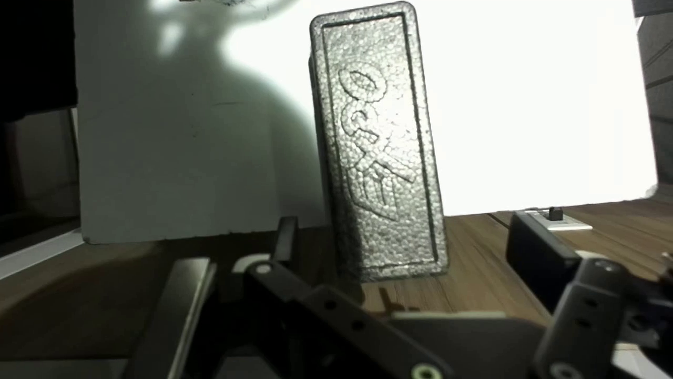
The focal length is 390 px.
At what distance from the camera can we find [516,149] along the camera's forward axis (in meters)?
0.191

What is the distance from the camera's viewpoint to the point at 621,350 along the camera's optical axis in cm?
35.9

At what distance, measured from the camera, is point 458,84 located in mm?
198

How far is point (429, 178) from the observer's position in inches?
5.85

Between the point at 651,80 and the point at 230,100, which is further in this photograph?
the point at 651,80

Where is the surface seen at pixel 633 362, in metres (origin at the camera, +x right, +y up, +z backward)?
(0.263, -0.153, -0.342)

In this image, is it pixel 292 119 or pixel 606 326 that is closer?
pixel 606 326

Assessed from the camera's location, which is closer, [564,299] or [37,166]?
[564,299]

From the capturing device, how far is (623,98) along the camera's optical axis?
0.599 feet

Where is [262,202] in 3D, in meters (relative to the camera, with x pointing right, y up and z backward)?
(-0.040, -0.007, -0.209)

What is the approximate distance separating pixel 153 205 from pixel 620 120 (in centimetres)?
24.3

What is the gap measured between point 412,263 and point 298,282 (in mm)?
62

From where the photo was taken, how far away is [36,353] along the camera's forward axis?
1.364 ft

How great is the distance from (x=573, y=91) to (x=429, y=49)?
7.3 cm

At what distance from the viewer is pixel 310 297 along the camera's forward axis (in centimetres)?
9.2

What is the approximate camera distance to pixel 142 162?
0.724 feet

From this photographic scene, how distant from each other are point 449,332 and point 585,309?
0.032 metres
